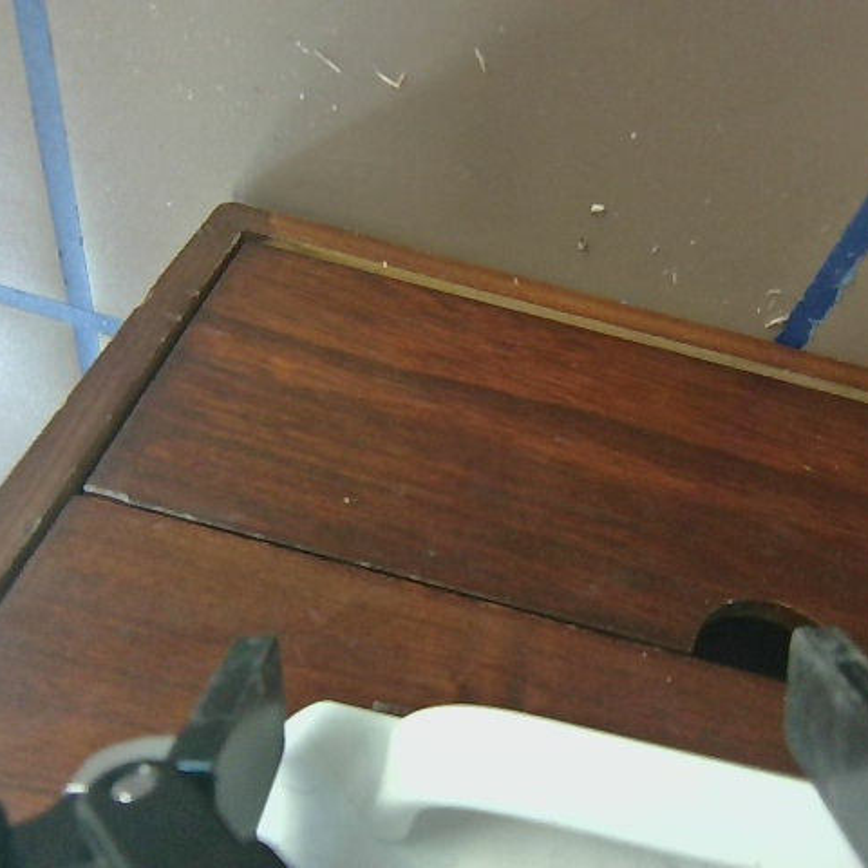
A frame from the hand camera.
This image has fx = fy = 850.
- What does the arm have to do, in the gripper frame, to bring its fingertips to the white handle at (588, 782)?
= Right 1.3 centimetres, down 4.1 centimetres, forward 1.6 centimetres
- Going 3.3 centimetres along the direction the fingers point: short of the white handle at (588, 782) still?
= Nope
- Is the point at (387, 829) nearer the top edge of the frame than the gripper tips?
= Nope
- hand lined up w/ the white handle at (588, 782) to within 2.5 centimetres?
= Nope
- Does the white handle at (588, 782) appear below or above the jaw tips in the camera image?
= Below
